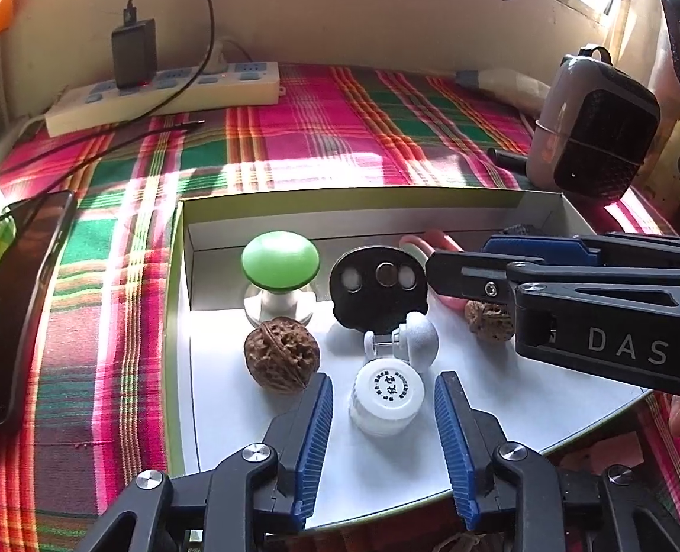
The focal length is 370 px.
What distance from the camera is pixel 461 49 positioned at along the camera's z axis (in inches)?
17.34

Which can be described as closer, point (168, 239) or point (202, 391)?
point (202, 391)

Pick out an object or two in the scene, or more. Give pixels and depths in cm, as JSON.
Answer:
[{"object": "white ribbed plastic bottle cap", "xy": [386, 399], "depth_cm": 12.7}, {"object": "brown wrinkled walnut", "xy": [282, 352], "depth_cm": 12.9}]

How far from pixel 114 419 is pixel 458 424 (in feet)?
0.441

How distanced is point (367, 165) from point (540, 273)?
0.192m

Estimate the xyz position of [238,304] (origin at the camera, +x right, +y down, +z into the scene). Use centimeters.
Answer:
(-4.8, 1.3, 16.8)

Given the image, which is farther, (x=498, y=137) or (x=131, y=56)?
(x=498, y=137)

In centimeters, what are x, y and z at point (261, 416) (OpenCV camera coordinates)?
(-3.2, 5.5, 13.4)

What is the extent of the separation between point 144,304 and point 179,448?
0.290ft

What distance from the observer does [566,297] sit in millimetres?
72

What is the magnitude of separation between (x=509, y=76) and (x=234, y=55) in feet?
1.176

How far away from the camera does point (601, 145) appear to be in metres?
0.229

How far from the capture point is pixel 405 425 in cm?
12.9

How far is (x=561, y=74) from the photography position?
218 mm

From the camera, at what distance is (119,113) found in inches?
11.13

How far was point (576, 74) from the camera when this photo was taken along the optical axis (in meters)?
0.204

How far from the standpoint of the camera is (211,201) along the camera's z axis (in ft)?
0.547

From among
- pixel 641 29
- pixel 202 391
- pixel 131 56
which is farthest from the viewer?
pixel 641 29
